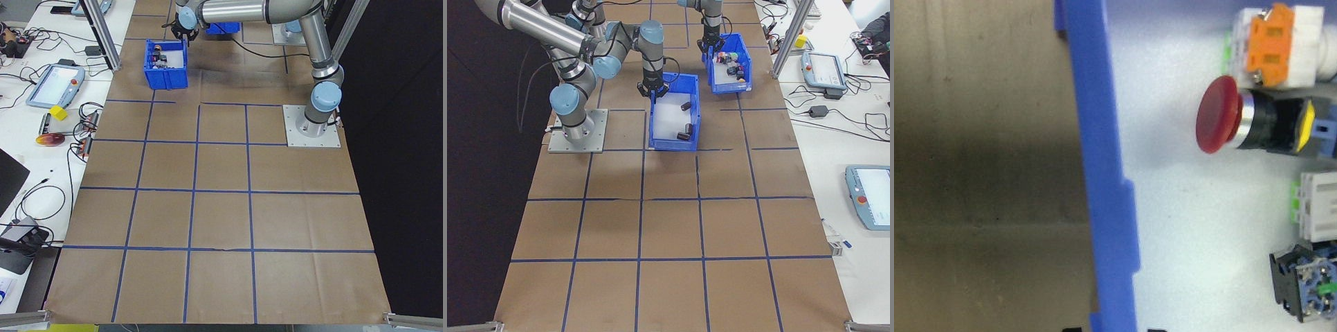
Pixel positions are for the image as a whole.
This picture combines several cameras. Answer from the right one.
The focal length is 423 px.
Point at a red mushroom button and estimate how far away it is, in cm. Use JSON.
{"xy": [1217, 115], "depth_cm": 20.4}
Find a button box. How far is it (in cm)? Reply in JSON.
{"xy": [1101, 229], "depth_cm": 14.3}
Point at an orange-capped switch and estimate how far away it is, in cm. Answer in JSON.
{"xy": [1272, 46], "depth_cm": 19.4}
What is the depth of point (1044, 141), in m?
0.26
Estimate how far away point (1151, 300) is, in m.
0.25
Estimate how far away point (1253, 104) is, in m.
0.20
